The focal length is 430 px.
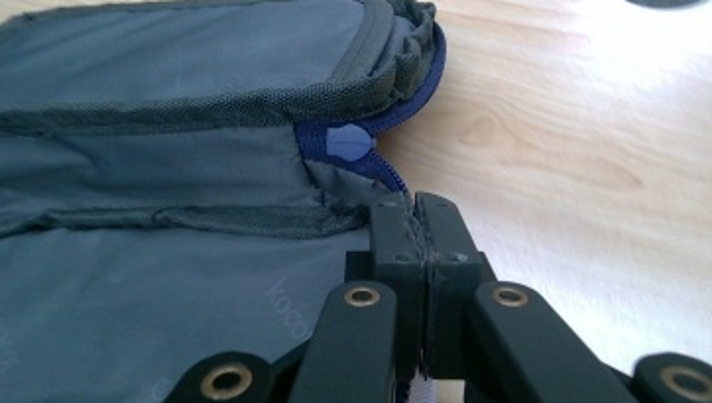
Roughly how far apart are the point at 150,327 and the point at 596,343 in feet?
0.436

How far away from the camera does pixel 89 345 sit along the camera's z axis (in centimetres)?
12.6

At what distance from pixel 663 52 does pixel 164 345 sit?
0.204 m

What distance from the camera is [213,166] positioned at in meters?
0.140

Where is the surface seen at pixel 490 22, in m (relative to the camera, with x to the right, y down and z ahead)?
(0.059, -0.078, 0.183)

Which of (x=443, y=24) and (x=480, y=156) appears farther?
(x=443, y=24)

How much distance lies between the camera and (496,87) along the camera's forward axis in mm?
169

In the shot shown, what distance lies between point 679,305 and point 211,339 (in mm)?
139

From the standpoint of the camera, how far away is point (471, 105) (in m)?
0.168

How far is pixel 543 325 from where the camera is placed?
63 mm

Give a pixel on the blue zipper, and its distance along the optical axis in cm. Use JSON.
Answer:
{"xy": [351, 142], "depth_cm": 12.4}

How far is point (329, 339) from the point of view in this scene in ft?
0.205

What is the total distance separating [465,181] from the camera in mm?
156

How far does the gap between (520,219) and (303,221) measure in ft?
0.243

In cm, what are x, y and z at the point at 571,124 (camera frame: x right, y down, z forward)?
(8.1, -2.9, 15.6)

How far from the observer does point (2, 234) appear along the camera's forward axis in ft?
0.563

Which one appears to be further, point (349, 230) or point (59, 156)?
point (59, 156)

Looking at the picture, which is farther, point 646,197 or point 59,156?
point 59,156
